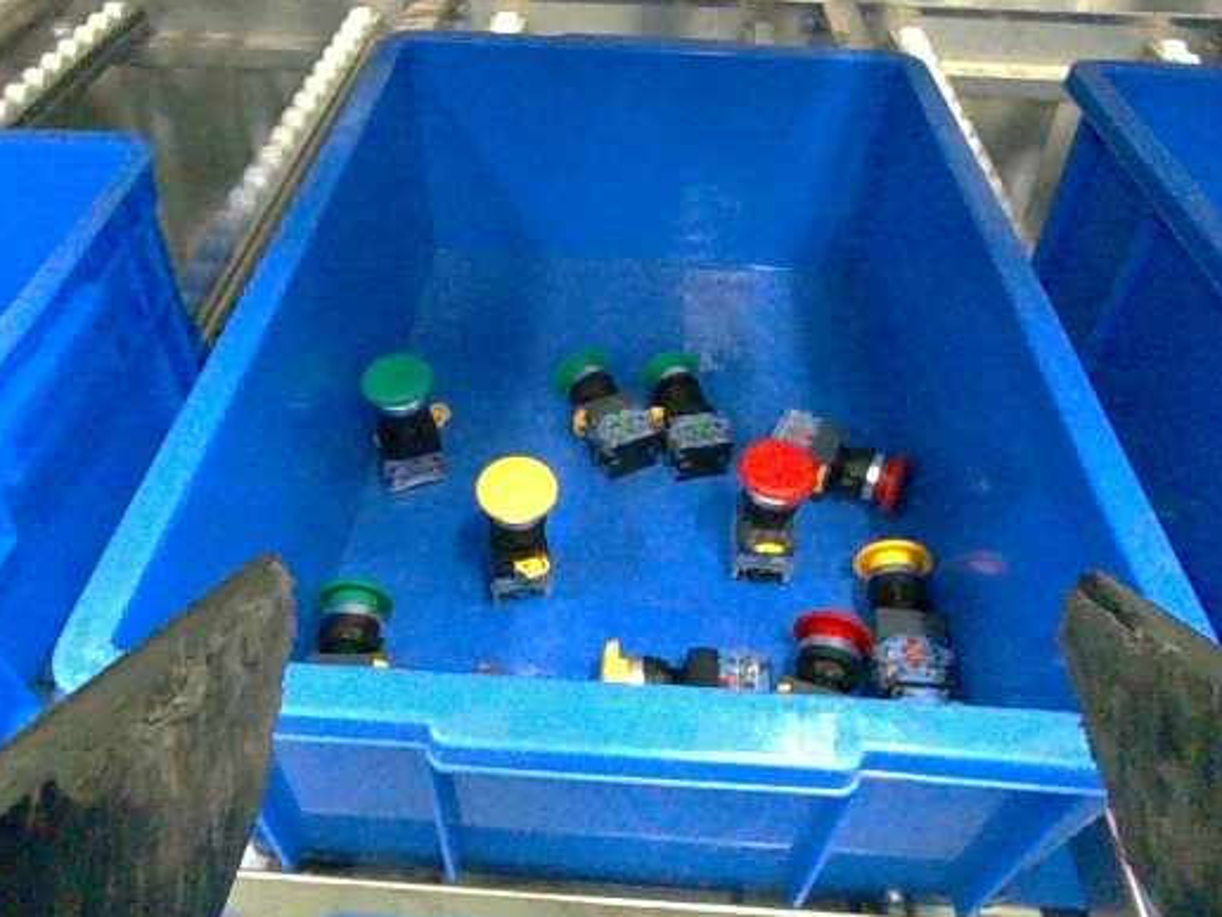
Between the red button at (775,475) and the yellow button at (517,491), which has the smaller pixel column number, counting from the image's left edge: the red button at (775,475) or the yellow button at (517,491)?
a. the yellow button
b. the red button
a. the yellow button
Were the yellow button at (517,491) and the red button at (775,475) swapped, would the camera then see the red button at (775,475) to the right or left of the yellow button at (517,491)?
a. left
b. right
a. left
